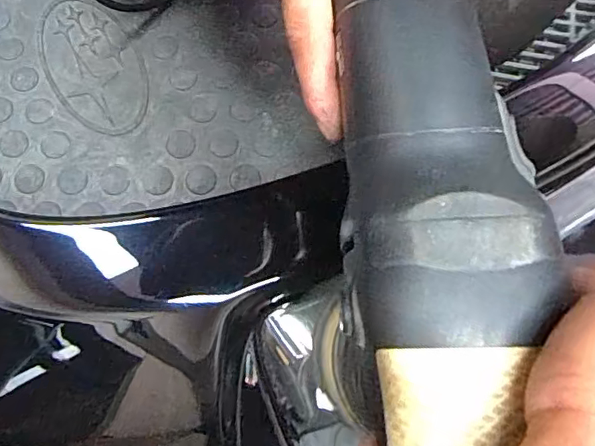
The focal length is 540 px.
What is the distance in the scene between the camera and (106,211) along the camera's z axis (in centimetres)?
41.0

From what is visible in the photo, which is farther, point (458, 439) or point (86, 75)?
point (86, 75)

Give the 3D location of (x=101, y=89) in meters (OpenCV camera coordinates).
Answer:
(-0.170, -0.116, 0.431)

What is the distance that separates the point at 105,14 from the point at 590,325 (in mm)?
436

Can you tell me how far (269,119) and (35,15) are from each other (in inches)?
9.43

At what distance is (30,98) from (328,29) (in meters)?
0.31

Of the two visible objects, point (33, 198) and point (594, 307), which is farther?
point (33, 198)

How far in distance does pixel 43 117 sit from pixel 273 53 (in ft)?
0.67

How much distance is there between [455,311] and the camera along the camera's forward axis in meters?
0.18

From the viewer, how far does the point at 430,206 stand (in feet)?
0.60

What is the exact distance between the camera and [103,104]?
42.8 centimetres

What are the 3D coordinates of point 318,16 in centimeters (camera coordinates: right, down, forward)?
(0.9, -9.0, 22.5)

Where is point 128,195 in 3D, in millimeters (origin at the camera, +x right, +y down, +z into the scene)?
(-136, -23, 414)

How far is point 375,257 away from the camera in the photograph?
18.7 cm

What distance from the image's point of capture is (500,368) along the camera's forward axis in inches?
7.18

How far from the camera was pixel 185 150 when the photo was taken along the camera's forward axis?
0.43m

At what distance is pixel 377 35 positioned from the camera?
0.21 metres

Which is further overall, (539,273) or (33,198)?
(33,198)

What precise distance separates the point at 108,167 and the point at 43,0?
0.595ft

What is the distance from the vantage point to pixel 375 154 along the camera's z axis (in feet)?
0.67

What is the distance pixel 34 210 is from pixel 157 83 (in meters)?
0.15
